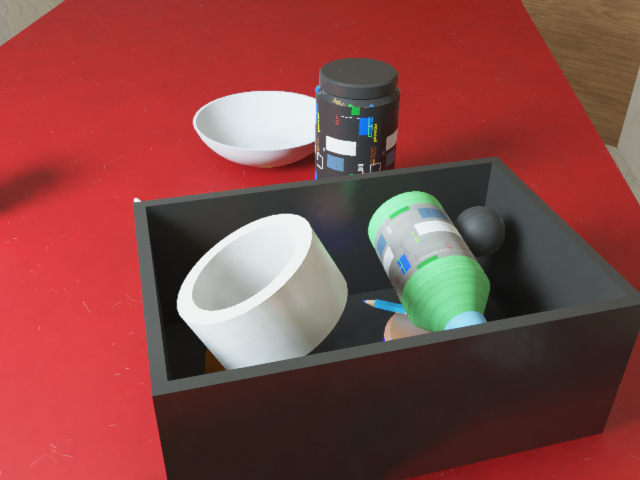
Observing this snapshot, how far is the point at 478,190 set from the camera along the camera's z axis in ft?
1.925

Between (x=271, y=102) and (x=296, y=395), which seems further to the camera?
(x=271, y=102)

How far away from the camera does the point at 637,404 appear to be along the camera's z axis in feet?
1.687

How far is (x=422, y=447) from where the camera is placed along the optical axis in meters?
0.443

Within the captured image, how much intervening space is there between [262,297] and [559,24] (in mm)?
2552

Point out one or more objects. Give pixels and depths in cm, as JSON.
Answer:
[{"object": "ball", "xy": [481, 230], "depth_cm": 52.3}, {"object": "bowl", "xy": [259, 127], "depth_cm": 88.4}]

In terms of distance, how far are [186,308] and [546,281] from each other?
0.269 metres

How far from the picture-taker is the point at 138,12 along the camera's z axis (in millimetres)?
1326

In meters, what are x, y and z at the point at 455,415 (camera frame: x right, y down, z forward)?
(0.085, 0.110, 0.434)

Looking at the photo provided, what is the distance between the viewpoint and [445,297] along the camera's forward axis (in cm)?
46.6

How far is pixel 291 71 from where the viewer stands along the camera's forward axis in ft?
3.526

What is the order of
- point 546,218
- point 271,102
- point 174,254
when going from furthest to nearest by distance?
point 271,102, point 174,254, point 546,218

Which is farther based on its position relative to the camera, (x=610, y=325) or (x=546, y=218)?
(x=546, y=218)

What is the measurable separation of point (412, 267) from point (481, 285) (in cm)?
4.9

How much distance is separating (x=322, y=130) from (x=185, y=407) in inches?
14.66

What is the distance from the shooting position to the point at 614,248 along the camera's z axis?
2.240 feet

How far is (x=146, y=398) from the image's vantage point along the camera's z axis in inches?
20.25

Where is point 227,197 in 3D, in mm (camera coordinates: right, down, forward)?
(-70, -32, 525)
